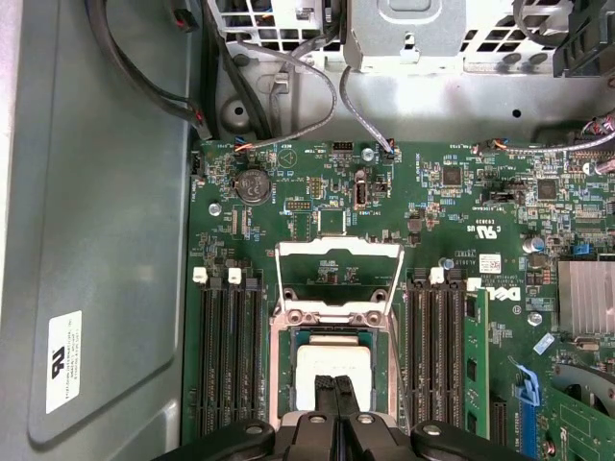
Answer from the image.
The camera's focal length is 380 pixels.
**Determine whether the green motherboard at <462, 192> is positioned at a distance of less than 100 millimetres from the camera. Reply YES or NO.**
NO

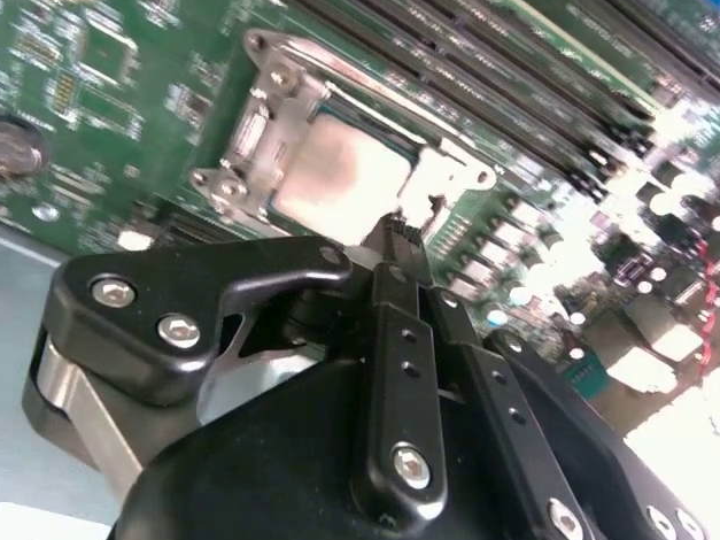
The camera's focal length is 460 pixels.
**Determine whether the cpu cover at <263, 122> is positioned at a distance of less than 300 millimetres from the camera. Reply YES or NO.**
YES

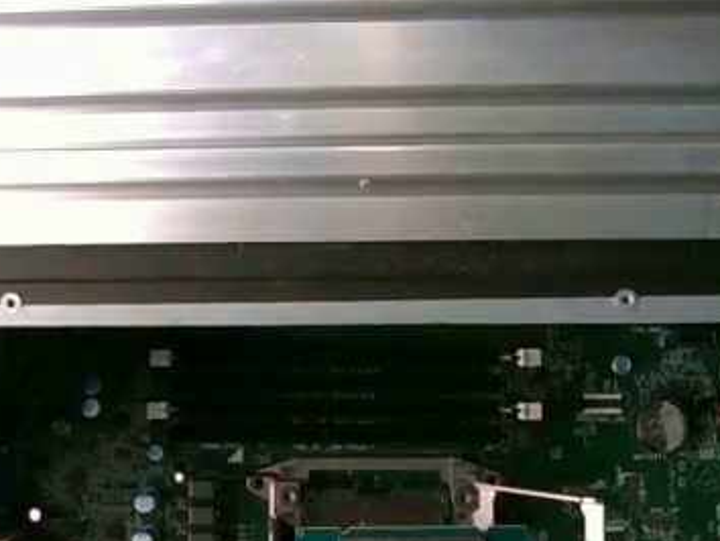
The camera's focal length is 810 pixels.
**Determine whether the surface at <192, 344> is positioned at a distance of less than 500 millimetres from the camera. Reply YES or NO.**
YES

